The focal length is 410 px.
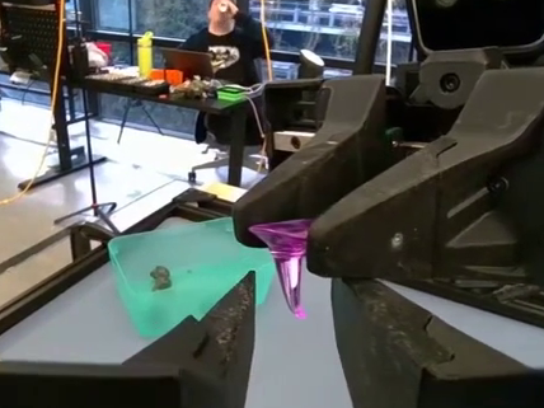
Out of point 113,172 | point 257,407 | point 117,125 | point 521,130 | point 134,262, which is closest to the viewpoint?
point 521,130

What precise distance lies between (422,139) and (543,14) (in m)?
0.052

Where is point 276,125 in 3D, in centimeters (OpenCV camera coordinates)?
(0.2, -3.9, 20.8)

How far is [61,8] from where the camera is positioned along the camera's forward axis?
79.13 inches

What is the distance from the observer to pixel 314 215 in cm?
12.5

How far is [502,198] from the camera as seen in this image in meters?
0.120

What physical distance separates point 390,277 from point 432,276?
0.048 feet

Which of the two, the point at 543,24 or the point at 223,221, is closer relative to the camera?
the point at 543,24

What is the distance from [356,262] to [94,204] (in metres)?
2.652

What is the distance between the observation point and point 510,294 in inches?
21.68

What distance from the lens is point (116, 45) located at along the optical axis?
3552 millimetres

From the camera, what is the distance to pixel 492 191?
0.120m

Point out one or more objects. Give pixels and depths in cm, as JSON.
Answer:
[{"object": "tiny purple cone-shaped trinket", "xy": [282, 244], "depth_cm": 10.1}]

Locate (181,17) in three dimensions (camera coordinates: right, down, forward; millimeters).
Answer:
(-771, -1575, 3439)

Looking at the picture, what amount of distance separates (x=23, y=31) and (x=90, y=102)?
5.981ft

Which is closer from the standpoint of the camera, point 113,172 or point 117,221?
point 117,221

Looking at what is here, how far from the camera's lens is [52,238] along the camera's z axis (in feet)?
6.998

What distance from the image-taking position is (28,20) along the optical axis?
84.18 inches
